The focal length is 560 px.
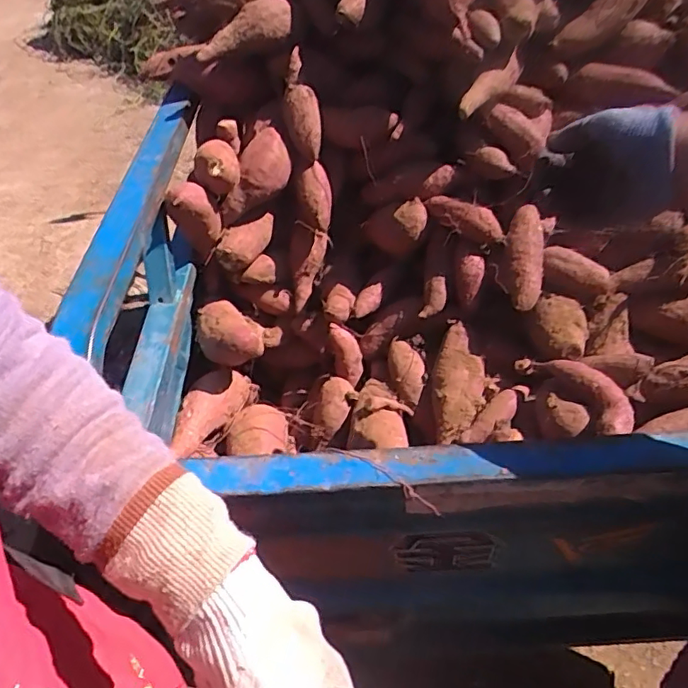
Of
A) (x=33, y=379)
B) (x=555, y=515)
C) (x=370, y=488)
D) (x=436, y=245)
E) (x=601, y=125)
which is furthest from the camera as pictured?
(x=436, y=245)

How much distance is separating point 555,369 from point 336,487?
29.4 cm

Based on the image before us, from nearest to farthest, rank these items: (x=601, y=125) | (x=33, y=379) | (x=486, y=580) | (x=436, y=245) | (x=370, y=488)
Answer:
1. (x=33, y=379)
2. (x=601, y=125)
3. (x=370, y=488)
4. (x=486, y=580)
5. (x=436, y=245)

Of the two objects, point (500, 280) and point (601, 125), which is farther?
point (500, 280)

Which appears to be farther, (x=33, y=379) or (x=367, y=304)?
(x=367, y=304)

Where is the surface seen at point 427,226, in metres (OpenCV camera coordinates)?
(0.103, -0.145, 0.690)

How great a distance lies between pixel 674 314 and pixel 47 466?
664 millimetres

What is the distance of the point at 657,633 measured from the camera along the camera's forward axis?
2.474 ft

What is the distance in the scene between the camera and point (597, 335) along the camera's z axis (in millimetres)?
652

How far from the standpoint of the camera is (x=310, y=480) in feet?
1.579

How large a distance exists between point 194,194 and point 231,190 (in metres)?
0.059

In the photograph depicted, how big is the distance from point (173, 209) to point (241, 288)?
6.43 inches

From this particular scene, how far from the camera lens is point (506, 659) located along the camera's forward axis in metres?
0.805

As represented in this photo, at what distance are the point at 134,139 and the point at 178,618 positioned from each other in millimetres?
2658

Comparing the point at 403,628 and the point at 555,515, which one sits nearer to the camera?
the point at 555,515

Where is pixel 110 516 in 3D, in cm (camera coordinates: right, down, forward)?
(-11.9, 8.8, 28.4)

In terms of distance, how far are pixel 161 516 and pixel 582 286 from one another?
557 millimetres

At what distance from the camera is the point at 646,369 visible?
58.0 cm

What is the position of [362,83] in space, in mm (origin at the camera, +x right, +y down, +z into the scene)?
(24, -338, 724)

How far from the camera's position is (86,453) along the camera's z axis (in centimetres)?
29.0

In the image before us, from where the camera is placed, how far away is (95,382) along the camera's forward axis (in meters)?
0.317

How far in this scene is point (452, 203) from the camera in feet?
2.213

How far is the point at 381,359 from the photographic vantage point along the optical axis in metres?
0.741
